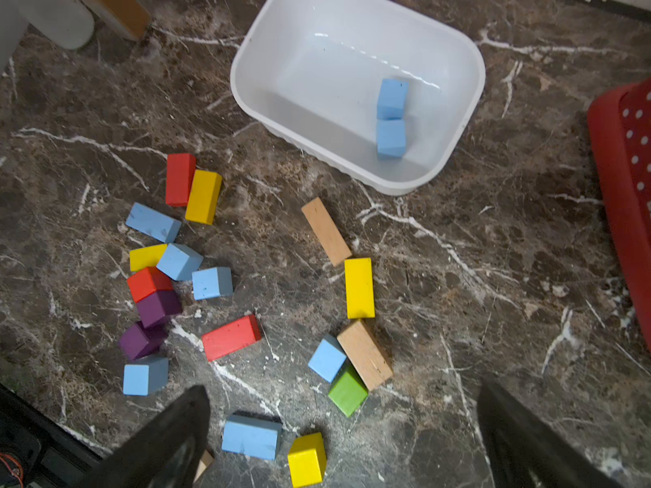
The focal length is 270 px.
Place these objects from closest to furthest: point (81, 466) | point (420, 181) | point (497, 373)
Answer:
point (420, 181) < point (497, 373) < point (81, 466)

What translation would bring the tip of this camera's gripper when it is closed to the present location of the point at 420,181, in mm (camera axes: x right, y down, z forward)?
(82, -104, 154)

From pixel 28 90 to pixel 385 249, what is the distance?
556mm

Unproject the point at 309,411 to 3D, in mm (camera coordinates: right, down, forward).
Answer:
(-17, 173, 307)

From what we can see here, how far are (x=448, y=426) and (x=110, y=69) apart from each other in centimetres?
60.8

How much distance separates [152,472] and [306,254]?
10.20 inches

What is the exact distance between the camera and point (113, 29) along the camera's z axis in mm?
390

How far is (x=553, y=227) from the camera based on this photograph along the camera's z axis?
0.285 meters

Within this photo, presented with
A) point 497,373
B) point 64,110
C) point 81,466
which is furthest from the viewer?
point 64,110

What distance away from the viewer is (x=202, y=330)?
1.110 feet

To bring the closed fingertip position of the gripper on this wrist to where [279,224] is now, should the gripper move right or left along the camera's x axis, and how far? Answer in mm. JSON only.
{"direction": "left", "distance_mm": 62}

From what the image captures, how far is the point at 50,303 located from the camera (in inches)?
14.83

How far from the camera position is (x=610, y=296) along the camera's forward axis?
0.268m

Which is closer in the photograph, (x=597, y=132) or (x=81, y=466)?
(x=597, y=132)

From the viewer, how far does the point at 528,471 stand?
0.069 metres

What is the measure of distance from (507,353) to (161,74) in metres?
0.542

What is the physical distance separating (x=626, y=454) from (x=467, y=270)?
0.722ft

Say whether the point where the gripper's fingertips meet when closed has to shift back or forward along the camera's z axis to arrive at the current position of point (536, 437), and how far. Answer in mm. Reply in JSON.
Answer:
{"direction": "back", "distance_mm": 29}

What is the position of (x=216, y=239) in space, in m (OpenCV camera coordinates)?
(-0.134, -0.006, 0.348)

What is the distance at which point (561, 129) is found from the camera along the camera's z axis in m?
0.295

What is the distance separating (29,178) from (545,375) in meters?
0.685

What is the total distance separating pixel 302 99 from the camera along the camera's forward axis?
1.139 ft

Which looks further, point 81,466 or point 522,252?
point 81,466

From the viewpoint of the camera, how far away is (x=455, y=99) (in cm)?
30.6

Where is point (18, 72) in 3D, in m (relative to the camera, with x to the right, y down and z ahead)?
(-0.451, -0.237, 0.430)

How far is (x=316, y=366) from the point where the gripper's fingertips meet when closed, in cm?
19.8

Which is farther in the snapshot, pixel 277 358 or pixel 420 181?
pixel 277 358
